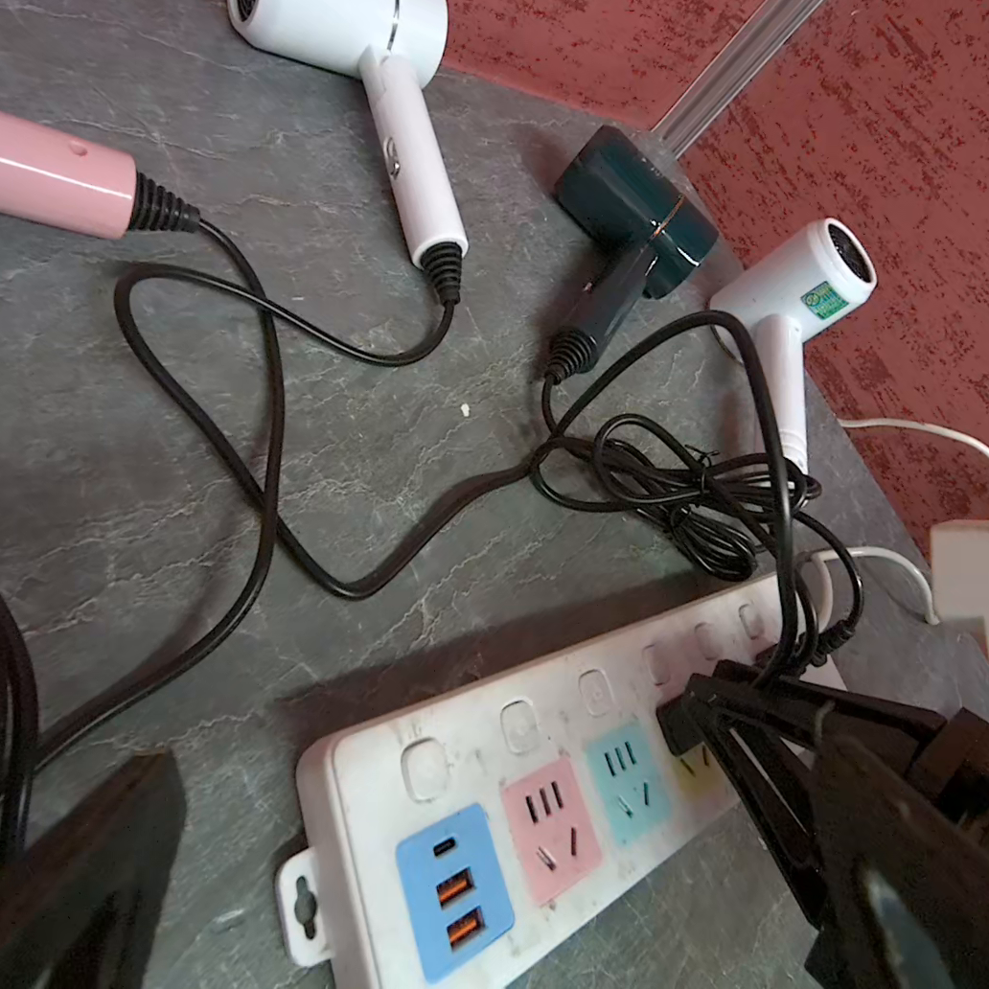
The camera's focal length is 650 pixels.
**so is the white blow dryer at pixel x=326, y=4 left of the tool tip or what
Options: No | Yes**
Yes

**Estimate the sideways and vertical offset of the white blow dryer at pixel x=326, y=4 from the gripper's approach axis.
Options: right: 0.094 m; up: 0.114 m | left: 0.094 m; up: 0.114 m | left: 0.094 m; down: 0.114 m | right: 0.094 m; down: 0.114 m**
left: 0.094 m; up: 0.114 m

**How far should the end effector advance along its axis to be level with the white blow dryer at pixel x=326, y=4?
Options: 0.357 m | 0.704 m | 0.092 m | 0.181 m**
0.357 m

